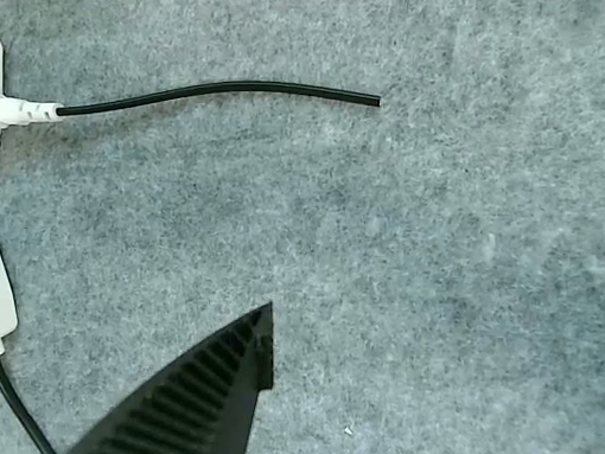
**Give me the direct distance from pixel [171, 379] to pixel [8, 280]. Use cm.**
17.2 centimeters.

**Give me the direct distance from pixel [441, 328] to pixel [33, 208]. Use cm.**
17.7 centimeters.

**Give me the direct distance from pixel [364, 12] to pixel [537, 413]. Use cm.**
15.6 centimeters.

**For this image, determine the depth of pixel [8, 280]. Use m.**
0.237 meters.

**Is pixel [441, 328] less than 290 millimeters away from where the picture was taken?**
Yes.

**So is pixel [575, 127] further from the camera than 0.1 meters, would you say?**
Yes.

